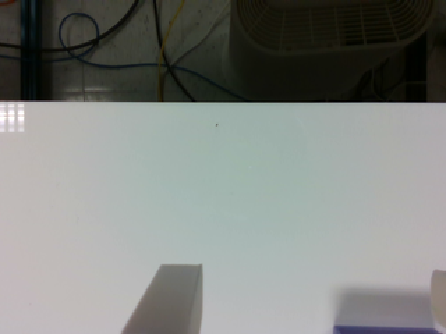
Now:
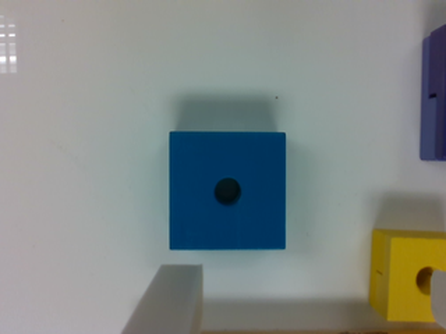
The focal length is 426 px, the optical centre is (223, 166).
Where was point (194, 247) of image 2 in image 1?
out of view
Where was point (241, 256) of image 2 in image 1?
out of view
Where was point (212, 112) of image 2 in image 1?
out of view
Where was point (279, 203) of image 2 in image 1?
out of view
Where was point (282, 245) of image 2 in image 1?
out of view
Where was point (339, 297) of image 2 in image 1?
out of view
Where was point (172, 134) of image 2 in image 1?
out of view
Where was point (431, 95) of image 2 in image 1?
out of view
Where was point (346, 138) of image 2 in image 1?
out of view
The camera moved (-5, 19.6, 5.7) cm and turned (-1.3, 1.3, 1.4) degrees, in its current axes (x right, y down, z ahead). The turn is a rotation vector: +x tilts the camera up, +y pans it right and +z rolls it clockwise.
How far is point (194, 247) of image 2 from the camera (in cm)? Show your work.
In image 1: out of view, so can't triangulate
Depth by eye: about 24.0 cm
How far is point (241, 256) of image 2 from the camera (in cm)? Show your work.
In image 1: out of view, so can't triangulate
Depth by eye: about 27.0 cm
